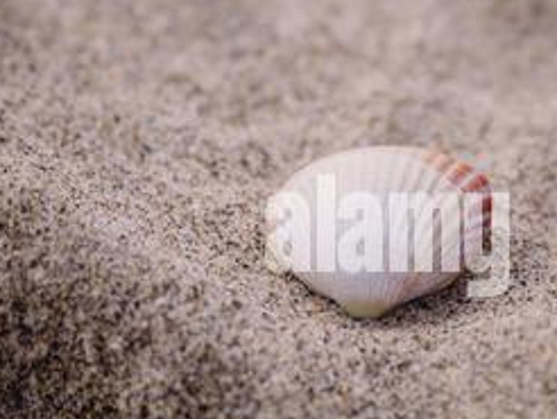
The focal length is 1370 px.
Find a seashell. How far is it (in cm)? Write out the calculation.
Position in the image: (379, 225)
Opposite edges: (268, 238), (490, 211)
Size in pixels = sqrt((490 - 268)^2 + (238 - 211)^2) = 224 px
Actual size: about 3.4 cm
Distance from the camera = focal length * actual size / size in pixels = 1370 * 3.4 / 224 = 20.8 cm
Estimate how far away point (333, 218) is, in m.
0.21
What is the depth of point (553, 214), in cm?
23.8
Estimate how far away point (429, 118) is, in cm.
25.8
